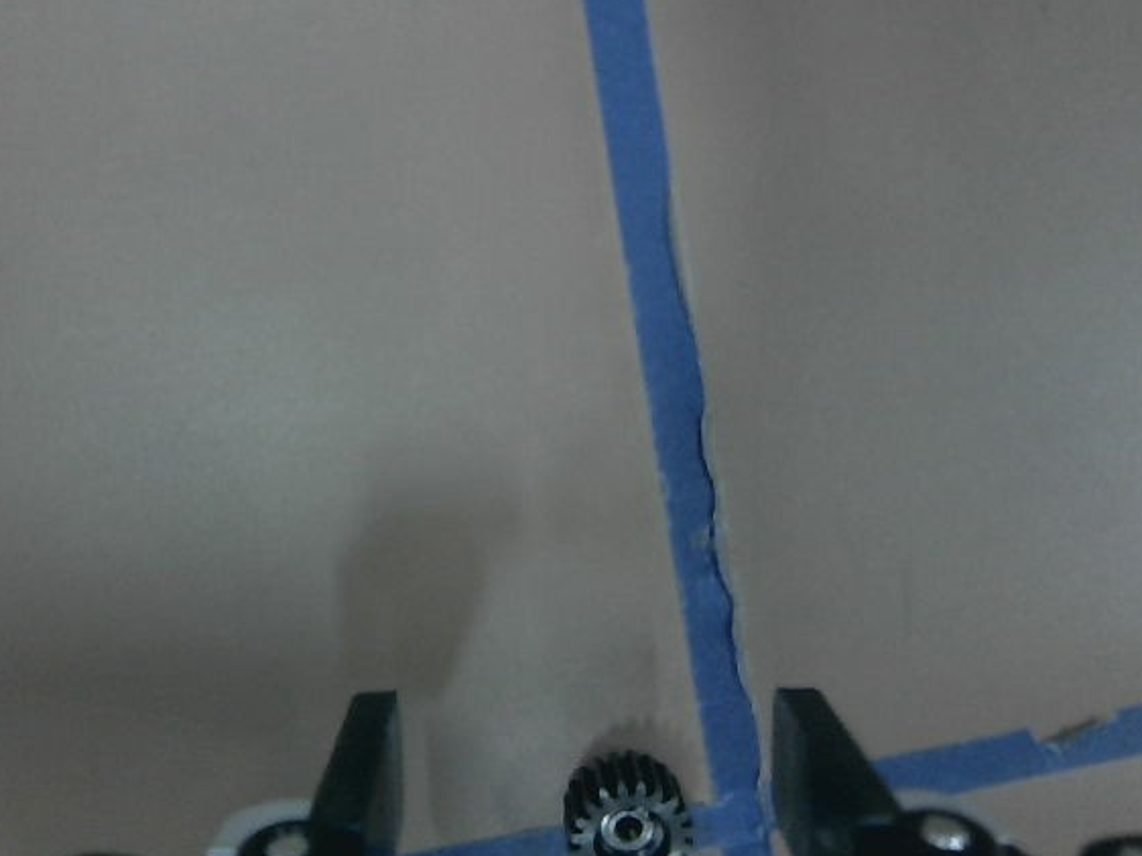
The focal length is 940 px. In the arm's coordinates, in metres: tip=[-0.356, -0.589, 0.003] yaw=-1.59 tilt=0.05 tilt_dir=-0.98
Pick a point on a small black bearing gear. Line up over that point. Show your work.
Small black bearing gear: pixel (626, 824)
Going straight down, the gripper lands at: (579, 715)
Offset right in the image ≈ 0.007 m
Offset up in the image ≈ -0.018 m
Image right, in the arm's axes = (cos(yaw), sin(yaw)) = (cos(-1.59), sin(-1.59)) = (-0.019, -1.000)
Image up, in the arm's axes = (-sin(yaw), cos(yaw)) = (1.000, -0.019)
Move = offset right * image right + offset up * image up = 0.007 * (-0.019, -1.000) + (-0.018) * (1.000, -0.019) = (-0.018, -0.007) m
New position = tip + move = (-0.356, -0.589) + (-0.018, -0.007) = (-0.374, -0.596) m
Distance to move = sqrt((-0.018)^2 + (-0.007)^2) = 0.019 m
Lined up already (within 0.02 m)? 0.019 < 0.02, so yes
